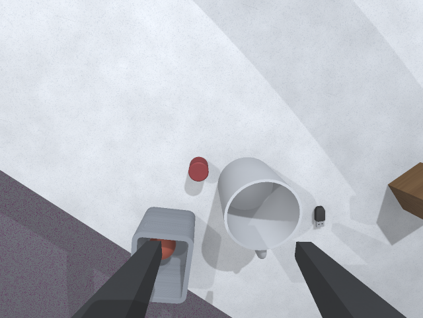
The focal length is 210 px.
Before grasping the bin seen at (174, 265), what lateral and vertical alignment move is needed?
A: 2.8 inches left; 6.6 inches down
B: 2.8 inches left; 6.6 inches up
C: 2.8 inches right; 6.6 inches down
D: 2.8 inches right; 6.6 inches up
A

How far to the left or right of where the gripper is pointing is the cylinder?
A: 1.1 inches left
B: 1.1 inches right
A

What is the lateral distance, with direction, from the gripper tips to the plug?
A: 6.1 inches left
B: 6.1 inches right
B

